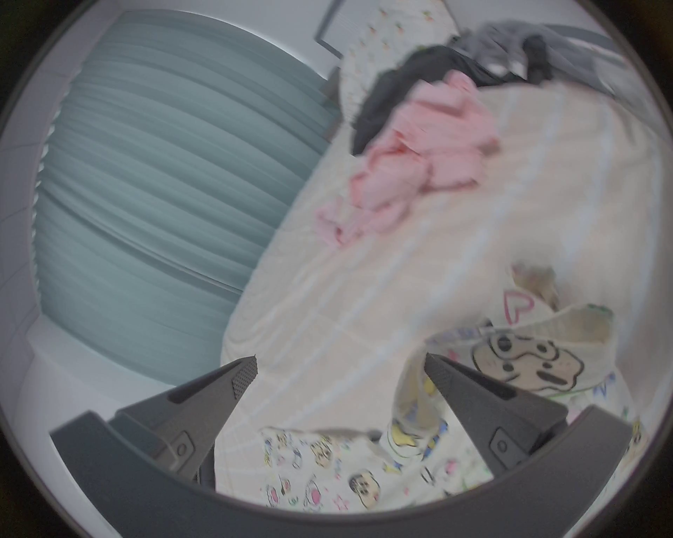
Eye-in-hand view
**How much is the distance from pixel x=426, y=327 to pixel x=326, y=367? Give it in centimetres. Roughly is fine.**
17

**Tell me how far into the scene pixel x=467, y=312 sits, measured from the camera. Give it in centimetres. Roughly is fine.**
14

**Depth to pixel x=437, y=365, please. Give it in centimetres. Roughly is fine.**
8

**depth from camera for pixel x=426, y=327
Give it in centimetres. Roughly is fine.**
17

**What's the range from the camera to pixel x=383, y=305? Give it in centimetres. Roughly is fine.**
22

